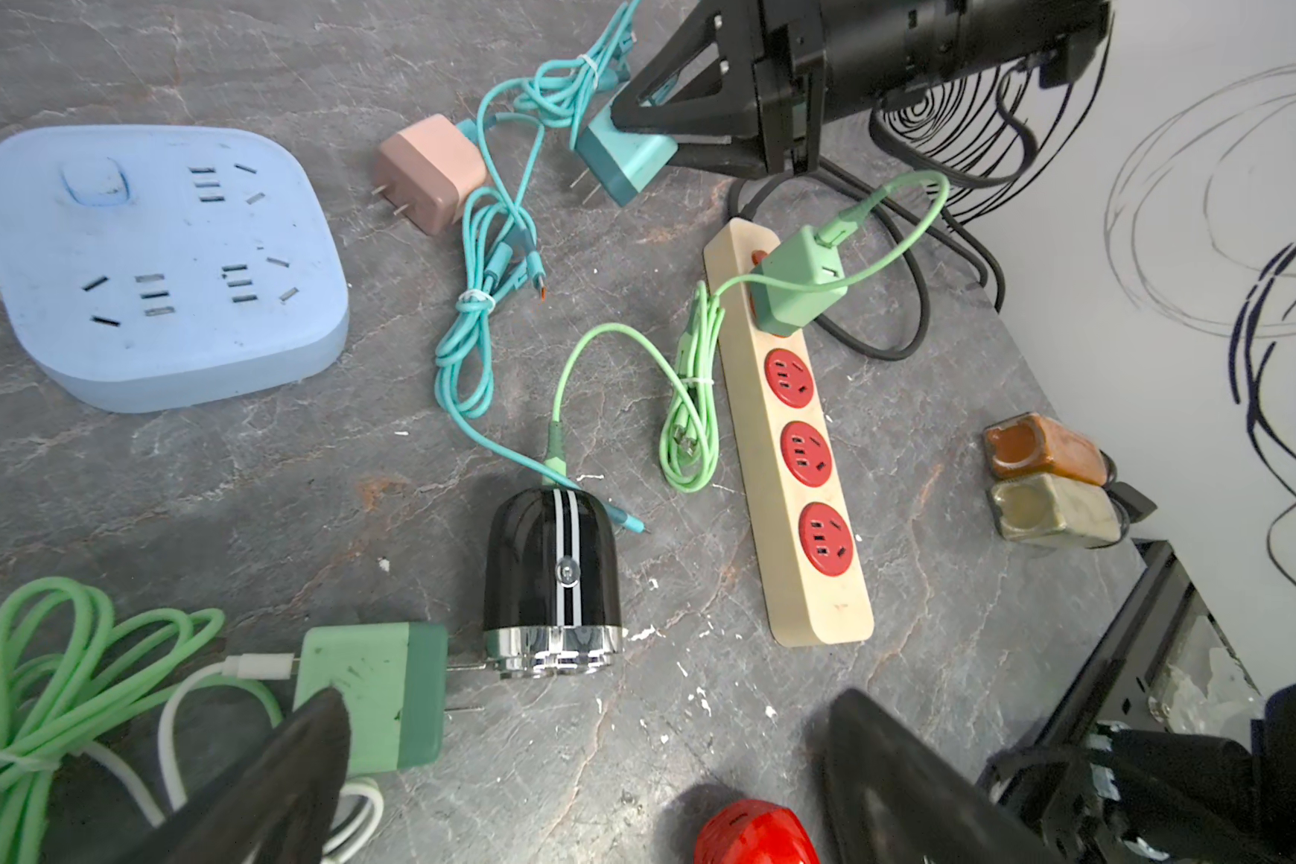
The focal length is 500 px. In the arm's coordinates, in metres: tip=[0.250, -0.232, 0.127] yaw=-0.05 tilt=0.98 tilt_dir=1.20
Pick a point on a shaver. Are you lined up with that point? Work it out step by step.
Shaver: pixel (553, 629)
Spot straight below the gripper: (457, 687)
Error right in the picture ≈ 0.027 m
Error up in the picture ≈ 0.018 m
Picture right, in the arm's axes = (cos(yaw), sin(yaw)) = (cos(-0.05), sin(-0.05)) = (0.999, -0.050)
Picture up, in the arm's axes = (-sin(yaw), cos(yaw)) = (0.050, 0.999)
Move = error right × picture right + error up × picture up = 0.027 × (0.999, -0.050) + 0.018 × (0.050, 0.999) = (0.028, 0.017) m
New position = tip + move = (0.250, -0.232) + (0.028, 0.017) = (0.278, -0.215) m
Distance to move = √(0.028² + 0.017²) = 0.033 m
Lined up (within 0.02 m)? 0.033 ≥ 0.02, so no
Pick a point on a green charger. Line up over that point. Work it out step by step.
Green charger: pixel (384, 664)
Spot straight below the gripper: (457, 687)
Error right in the picture ≈ -0.029 m
Error up in the picture ≈ 0.008 m
Picture right, in the arm's axes = (cos(yaw), sin(yaw)) = (cos(-0.05), sin(-0.05)) = (0.999, -0.050)
Picture up, in the arm's axes = (-sin(yaw), cos(yaw)) = (0.050, 0.999)
Move = error right × picture right + error up × picture up = -0.029 × (0.999, -0.050) + 0.008 × (0.050, 0.999) = (-0.029, 0.009) m
New position = tip + move = (0.250, -0.232) + (-0.029, 0.009) = (0.221, -0.223) m
Distance to move = √((-0.029)² + 0.009²) = 0.030 m
Lined up before the move (within 0.02 m)? 0.030 ≥ 0.02, so no
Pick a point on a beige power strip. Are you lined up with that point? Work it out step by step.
Beige power strip: pixel (816, 598)
Spot straight below the gripper: (457, 687)
Error right in the picture ≈ 0.170 m
Error up in the picture ≈ 0.037 m
Picture right, in the arm's axes = (cos(yaw), sin(yaw)) = (cos(-0.05), sin(-0.05)) = (0.999, -0.050)
Picture up, in the arm's axes = (-sin(yaw), cos(yaw)) = (0.050, 0.999)
Move = error right × picture right + error up × picture up = 0.170 × (0.999, -0.050) + 0.037 × (0.050, 0.999) = (0.172, 0.028) m
New position = tip + move = (0.250, -0.232) + (0.172, 0.028) = (0.422, -0.204) m
Distance to move = √(0.172² + 0.028²) = 0.174 m
Lined up (within 0.02 m)? 0.174 ≥ 0.02, so no
